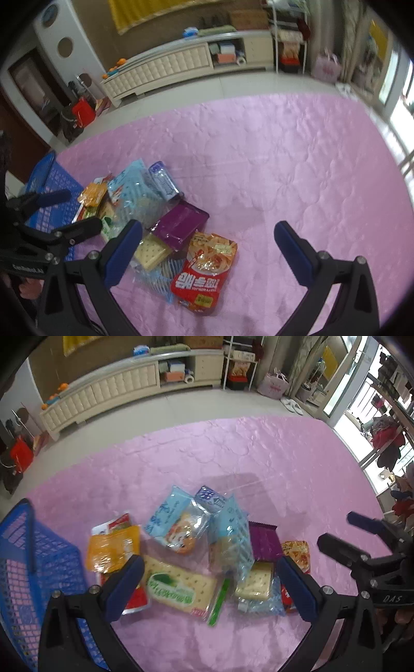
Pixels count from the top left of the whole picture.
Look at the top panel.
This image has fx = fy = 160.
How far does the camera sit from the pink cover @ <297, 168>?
about 216 millimetres
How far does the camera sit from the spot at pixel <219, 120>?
about 302 millimetres
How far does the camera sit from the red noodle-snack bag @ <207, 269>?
about 156 millimetres
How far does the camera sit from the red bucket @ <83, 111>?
about 1292 millimetres
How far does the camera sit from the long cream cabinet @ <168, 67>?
about 1106 millimetres
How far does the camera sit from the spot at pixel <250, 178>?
about 227 millimetres
